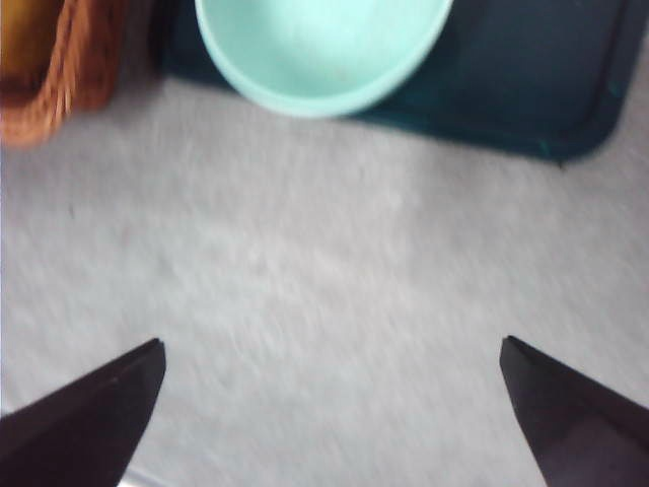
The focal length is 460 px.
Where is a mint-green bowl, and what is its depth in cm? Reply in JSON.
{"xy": [305, 58], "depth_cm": 25.6}
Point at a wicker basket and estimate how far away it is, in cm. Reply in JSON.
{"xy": [82, 71], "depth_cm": 23.9}
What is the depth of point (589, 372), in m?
0.235
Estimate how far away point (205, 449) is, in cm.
28.9
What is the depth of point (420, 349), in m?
0.255
